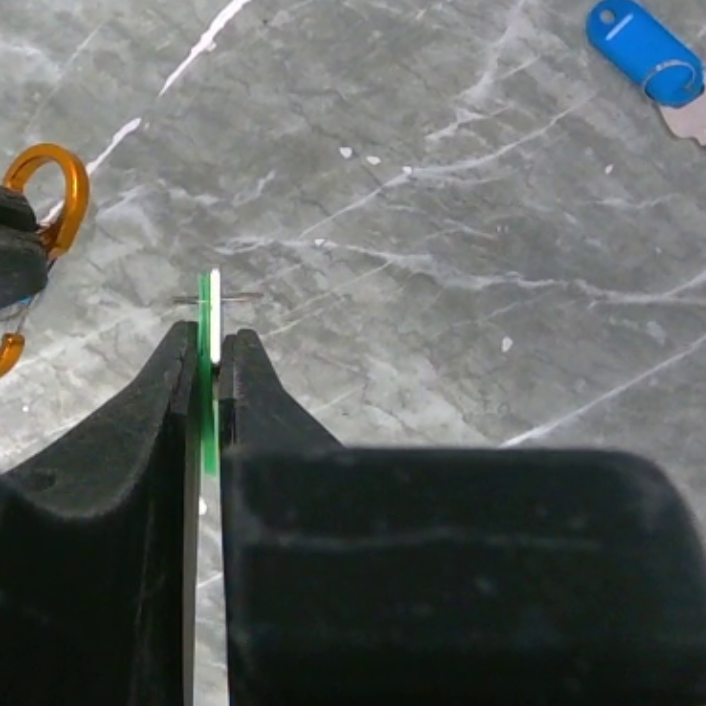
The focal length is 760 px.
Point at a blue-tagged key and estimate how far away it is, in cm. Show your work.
Pixel: (622, 29)
Edge pixels: (596, 6), (695, 96)
Size in the image = √((695 − 596)² + (96 − 6)²) = 134 px
True size ≈ 4.9 cm
Depth = focal length × true size ÷ size in the image = 760 × 4.9 ÷ 134 = 27.8 cm
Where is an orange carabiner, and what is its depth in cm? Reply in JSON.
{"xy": [56, 236], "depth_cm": 14.7}
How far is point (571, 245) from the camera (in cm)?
27.9
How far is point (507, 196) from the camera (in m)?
0.28
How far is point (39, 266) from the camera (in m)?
0.14
